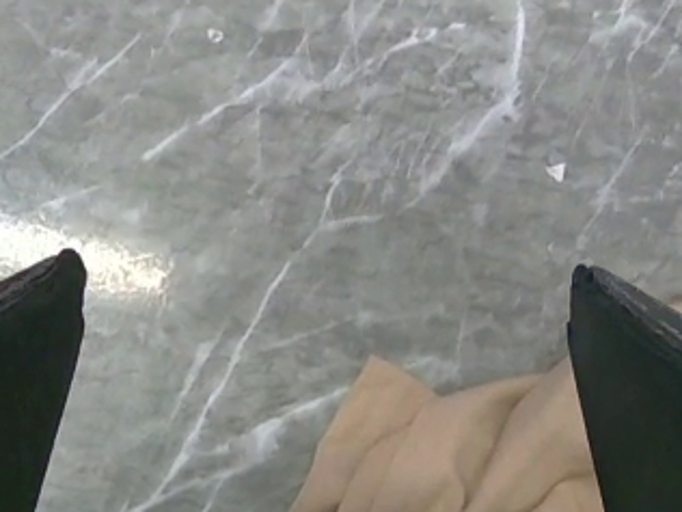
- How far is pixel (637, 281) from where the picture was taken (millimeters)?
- I'd say 413 millimeters.
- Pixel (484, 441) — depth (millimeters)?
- I'd say 362 millimeters.
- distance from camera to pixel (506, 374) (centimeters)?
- Pixel (506, 374) sits about 39.3 centimeters away.
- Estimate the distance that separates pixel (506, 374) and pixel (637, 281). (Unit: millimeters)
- Roughly 83 millimeters.
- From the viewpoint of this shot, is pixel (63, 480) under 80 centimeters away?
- Yes.
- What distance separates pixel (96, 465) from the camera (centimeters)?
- I'd say 35.1 centimeters.
